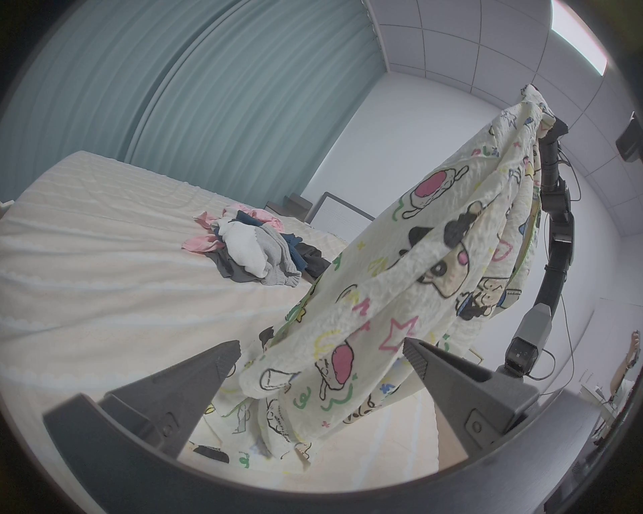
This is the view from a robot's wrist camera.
Question: Which is closer to where the photo was taken from, the spot at pixel (246, 307) or the spot at pixel (412, 164)?
Answer: The spot at pixel (246, 307)

Question: Depth of the spot at pixel (417, 110) from the viewer?
Answer: Roughly 1.43 metres

Question: dist the spot at pixel (396, 176) to the spot at pixel (287, 138)?
Answer: Roughly 1.11 metres

Question: Say which is more distant from the camera: the spot at pixel (199, 233) or the spot at pixel (425, 116).
Answer: The spot at pixel (425, 116)

Question: Find the distance between the spot at pixel (287, 138) and the camera.
Answer: Roughly 1.41 metres

Question: Find the depth of the spot at pixel (396, 176).
Answer: Roughly 1.55 metres

Question: Using depth, how far is the spot at pixel (412, 164) from the spot at pixel (417, 110)?
Answer: Roughly 0.76 metres

